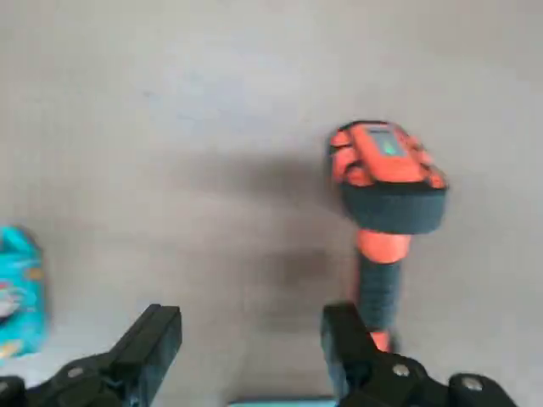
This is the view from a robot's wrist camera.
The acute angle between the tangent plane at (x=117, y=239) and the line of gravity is 90 deg.
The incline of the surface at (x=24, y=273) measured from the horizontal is 74 deg.
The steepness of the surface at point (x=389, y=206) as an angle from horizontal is 16 deg.
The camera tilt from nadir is 13 deg.
